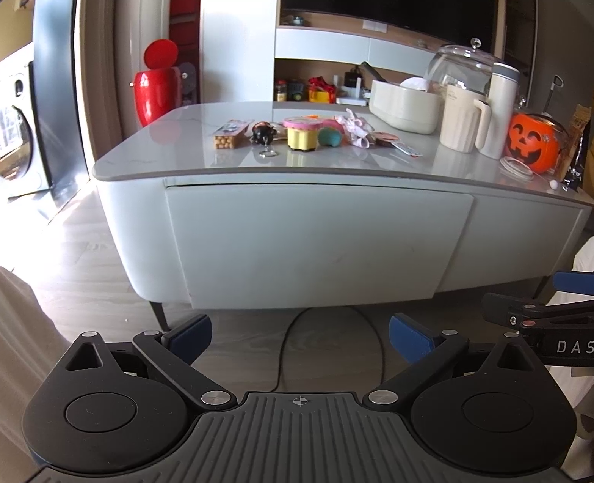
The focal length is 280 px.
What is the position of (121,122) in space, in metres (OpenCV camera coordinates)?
(-1.039, -0.708, 1.340)

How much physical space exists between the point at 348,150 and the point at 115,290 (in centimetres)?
68.3

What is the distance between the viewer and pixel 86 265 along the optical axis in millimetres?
726

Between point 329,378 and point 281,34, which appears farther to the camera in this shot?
point 281,34

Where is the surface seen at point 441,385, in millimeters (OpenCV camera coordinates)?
(37, 37, 60)

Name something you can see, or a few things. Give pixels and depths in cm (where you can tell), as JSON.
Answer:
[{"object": "teal toy", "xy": [329, 139], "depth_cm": 40.9}, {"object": "cream pot", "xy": [406, 106], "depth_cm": 53.1}, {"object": "black keychain", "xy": [265, 136], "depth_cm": 39.2}, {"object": "snack box", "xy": [229, 135], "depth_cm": 37.0}, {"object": "black cable", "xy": [281, 351]}, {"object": "white jug", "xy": [463, 120], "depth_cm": 45.1}]

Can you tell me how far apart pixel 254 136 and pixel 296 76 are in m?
1.59

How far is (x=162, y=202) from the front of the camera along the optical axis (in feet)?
1.12

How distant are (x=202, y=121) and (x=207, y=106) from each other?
207 millimetres

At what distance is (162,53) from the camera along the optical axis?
113.8 cm

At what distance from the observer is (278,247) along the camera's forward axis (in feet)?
1.29

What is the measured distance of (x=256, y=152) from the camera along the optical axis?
37.4cm

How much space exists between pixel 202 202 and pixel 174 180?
0.154 feet

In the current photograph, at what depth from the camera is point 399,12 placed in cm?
132.4

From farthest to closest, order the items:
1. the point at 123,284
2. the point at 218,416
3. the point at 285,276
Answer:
the point at 123,284 → the point at 285,276 → the point at 218,416

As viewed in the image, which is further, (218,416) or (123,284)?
(123,284)

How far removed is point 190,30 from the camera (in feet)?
4.53

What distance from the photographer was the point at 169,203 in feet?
1.11
